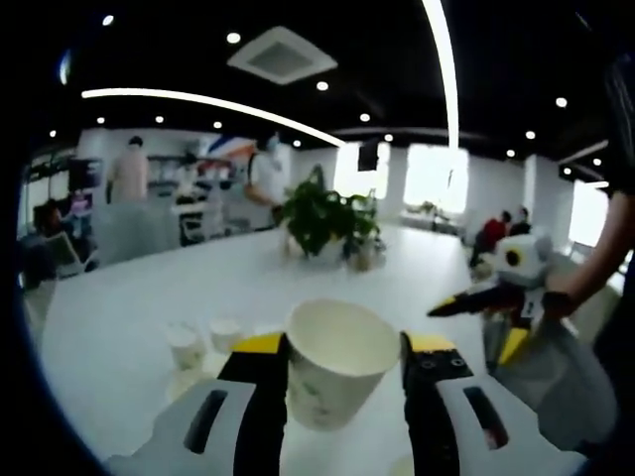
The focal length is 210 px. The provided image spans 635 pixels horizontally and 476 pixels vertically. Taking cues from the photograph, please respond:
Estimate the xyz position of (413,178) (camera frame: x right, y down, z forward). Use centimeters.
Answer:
(188.1, -160.8, 486.6)

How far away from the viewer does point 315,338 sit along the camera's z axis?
103 millimetres

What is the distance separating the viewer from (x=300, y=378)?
3.77 inches

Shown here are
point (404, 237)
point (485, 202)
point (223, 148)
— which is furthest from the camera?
point (223, 148)

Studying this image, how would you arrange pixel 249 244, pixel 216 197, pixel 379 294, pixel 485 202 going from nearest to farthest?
1. pixel 379 294
2. pixel 249 244
3. pixel 216 197
4. pixel 485 202

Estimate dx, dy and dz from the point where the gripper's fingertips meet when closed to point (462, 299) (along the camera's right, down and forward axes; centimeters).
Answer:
(18.6, 3.2, 13.9)

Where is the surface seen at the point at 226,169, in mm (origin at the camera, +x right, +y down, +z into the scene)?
(-2759, -1860, 4527)

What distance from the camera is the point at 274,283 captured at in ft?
2.04

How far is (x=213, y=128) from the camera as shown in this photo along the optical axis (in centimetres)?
397.1

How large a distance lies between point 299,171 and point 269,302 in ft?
19.70

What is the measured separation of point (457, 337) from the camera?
1.305 ft

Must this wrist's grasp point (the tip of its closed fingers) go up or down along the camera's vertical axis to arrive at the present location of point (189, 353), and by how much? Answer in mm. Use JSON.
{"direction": "down", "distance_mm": 101}

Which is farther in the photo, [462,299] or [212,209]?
[212,209]

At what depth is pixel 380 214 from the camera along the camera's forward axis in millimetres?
5349

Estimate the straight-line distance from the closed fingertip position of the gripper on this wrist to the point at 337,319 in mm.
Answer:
5

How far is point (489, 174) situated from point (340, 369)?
17.735 ft

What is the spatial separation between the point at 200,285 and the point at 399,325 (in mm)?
566

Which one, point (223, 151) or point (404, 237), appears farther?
point (223, 151)

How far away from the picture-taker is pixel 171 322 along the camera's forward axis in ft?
1.11

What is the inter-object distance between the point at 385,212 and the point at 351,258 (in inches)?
185.86

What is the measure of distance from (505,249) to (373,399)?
0.944ft

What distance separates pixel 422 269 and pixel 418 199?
4476 mm

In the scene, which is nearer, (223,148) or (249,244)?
(249,244)

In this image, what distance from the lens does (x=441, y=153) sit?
4.41 m

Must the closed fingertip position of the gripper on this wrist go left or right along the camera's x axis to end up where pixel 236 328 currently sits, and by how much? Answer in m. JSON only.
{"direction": "left", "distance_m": 0.149}

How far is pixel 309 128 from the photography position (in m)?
4.49

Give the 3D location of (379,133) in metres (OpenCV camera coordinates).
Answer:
(1.016, -2.671, 4.571)
